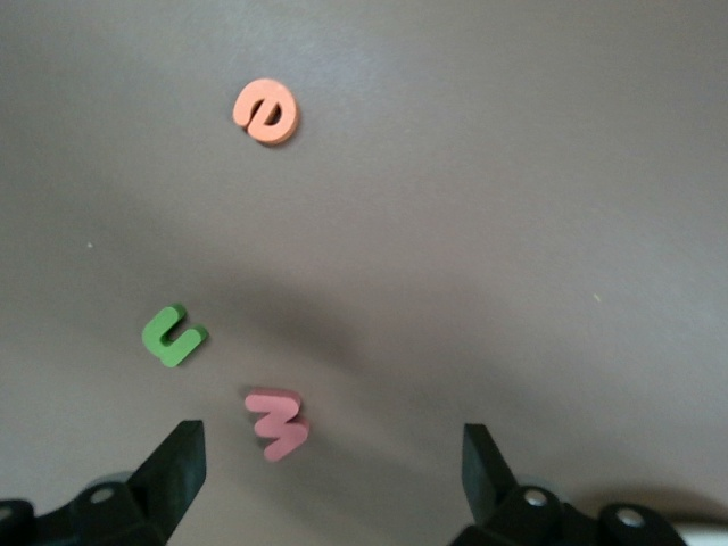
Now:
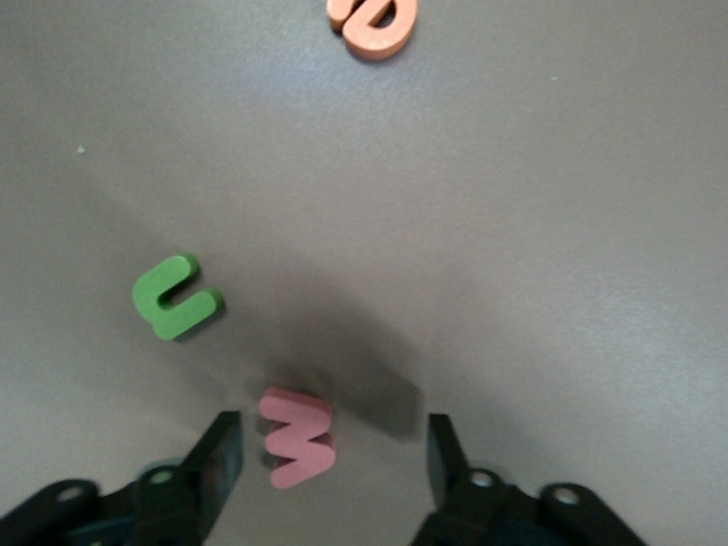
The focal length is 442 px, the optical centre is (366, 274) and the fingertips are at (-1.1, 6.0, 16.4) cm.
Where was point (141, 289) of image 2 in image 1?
[148, 334]
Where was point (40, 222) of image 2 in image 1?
[71, 299]
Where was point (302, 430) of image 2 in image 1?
[279, 416]
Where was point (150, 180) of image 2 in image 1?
[140, 257]
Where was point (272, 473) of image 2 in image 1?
[264, 451]
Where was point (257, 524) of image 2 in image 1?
[262, 491]
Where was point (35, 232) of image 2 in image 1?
[69, 307]
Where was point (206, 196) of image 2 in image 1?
[181, 260]
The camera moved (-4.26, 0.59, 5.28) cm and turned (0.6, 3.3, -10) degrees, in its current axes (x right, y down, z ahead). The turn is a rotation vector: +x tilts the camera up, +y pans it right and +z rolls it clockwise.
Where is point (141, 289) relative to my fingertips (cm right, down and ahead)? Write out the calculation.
Match in image 1: (148, 334)
Lens distortion: small
Corrected for the turn = (148, 334) rotated by (-0.6, -3.3, 10) degrees = (107, 298)
Shift in x = 107 - 141 = -34 px
Pixels from centre = 107 - 366 = -259 px
Depth = (focal length × move right - pixels from centre × move ahead) / shift = (442 × (-4.26) - (-259) × 5.28) / (-34) = (-1882.92 - (-1367.52)) / (-34) = -515.4 / (-34) = 15.2 cm
Right of the camera = (x - centre x) × depth / focal length = (141 - 366) × 15.2 / 442 = -7.7 cm
Down from the camera = (y - centre y) × depth / focal length = (289 - 274) × 15.2 / 442 = 0.5 cm
Offset = (right, down, depth) - fingertips = (-7.7, 0.5, 15.2) - (-1.1, 6.0, 16.4) = (-6.6, -5.5, -1.2) cm
Would closing now pinch that exact spot? no
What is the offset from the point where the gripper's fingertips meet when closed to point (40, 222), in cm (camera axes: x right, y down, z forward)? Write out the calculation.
Match in image 1: (71, 299)
Lens distortion: small
Corrected for the turn = (71, 299) rotated by (-0.6, -3.3, 10) degrees = (33, 249)
Shift in y = 249 - 222 = 27 px
Pixels from centre = 249 - 274 = -25 px
Depth = (focal length × move down - pixels from centre × move ahead) / shift = (442 × 0.59 - (-25) × 5.28) / 27 = (260.78 - (-132)) / 27 = 392.78 / 27 = 14.5 cm
Right of the camera ≈ -10.8 cm
Down from the camera ≈ -1.8 cm
Offset = (right, down, depth) - fingertips = (-10.8, -1.8, 14.5) - (-1.1, 6.0, 16.4) = (-9.7, -7.8, -1.9) cm
Would closing now pinch that exact spot? no
